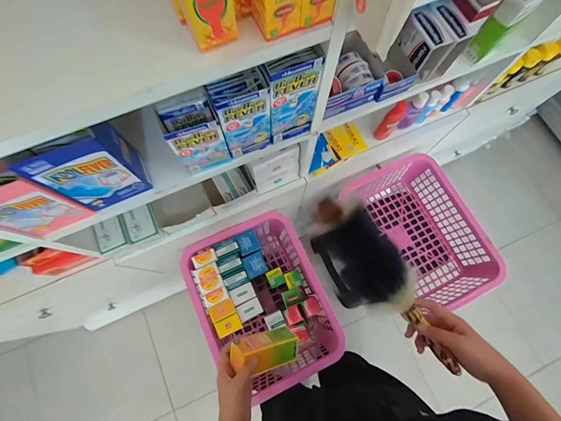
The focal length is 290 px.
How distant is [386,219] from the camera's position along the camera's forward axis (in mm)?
934

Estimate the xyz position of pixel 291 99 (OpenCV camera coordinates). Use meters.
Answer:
(0.015, -0.156, 0.406)

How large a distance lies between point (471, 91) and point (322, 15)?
61.9 cm

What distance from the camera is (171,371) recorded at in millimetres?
1223

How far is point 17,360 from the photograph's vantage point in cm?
119.9

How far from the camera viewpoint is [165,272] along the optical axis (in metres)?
1.283

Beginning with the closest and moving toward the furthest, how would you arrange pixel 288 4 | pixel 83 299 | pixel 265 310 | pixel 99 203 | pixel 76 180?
pixel 288 4 < pixel 76 180 < pixel 99 203 < pixel 265 310 < pixel 83 299

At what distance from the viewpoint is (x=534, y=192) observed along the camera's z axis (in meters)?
1.456

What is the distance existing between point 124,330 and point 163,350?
0.613 ft

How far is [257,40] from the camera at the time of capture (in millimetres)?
323

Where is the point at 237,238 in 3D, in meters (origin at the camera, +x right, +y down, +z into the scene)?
(-0.118, 0.078, 0.793)

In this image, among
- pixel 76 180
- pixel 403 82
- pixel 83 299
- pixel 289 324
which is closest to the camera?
pixel 76 180

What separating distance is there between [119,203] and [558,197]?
1.871 meters

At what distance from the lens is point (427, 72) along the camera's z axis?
53.3 centimetres

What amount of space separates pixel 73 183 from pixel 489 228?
207.6cm

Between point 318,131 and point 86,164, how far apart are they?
1.192 feet

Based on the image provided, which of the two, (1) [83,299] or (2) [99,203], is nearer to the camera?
(2) [99,203]

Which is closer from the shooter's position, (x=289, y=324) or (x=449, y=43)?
(x=449, y=43)

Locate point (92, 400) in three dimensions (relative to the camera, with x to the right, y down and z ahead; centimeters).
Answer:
(-78.0, 78.8, 120.1)

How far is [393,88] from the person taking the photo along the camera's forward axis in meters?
0.503

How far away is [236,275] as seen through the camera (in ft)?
2.498

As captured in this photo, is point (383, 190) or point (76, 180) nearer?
point (76, 180)

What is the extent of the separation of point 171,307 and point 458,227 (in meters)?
1.203
